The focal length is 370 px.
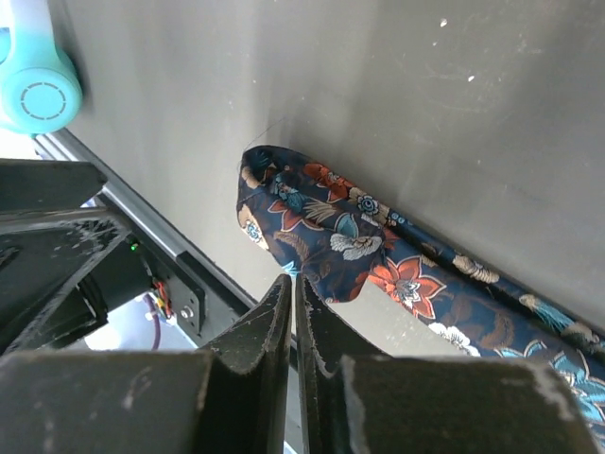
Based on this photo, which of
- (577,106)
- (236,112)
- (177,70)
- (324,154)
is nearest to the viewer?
(577,106)

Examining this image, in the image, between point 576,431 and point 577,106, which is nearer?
point 576,431

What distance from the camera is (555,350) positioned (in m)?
0.14

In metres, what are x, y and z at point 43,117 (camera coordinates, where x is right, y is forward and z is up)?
(-0.229, 0.324, 0.100)

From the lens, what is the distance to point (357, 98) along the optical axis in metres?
0.16

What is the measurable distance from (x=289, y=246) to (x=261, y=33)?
0.11 metres

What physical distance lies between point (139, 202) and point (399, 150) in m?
0.30

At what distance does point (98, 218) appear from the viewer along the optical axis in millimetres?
138

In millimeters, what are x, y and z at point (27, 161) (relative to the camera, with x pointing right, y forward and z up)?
(-124, 165, 31)

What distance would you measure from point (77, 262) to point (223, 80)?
0.13 m

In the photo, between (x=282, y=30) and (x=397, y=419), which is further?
(x=282, y=30)

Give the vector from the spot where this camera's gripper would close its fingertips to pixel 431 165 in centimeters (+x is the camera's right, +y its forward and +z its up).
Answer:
(5.7, 0.4, 4.7)

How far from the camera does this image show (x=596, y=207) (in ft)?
0.40

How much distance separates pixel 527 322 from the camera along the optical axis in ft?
0.47

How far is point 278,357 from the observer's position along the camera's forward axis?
70mm

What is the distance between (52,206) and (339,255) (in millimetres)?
140

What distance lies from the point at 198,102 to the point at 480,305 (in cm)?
20.2

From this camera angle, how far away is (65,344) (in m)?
0.32

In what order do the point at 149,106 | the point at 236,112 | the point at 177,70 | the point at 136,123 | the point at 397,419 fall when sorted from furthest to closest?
the point at 136,123
the point at 149,106
the point at 177,70
the point at 236,112
the point at 397,419

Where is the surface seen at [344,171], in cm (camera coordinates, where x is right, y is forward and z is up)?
(2.1, 18.5, 2.9)

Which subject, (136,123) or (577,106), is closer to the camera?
(577,106)

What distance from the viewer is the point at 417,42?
13.6 cm

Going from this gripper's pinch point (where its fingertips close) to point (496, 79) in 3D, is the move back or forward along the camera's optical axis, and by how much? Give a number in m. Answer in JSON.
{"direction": "back", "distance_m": 0.024}

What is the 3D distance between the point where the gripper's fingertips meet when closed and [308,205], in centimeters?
3.4

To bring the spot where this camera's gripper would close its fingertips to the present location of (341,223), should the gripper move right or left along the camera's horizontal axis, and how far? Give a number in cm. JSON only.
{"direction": "right", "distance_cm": 2.0}

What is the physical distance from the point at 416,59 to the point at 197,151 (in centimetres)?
17.5

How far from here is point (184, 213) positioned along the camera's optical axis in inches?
12.64
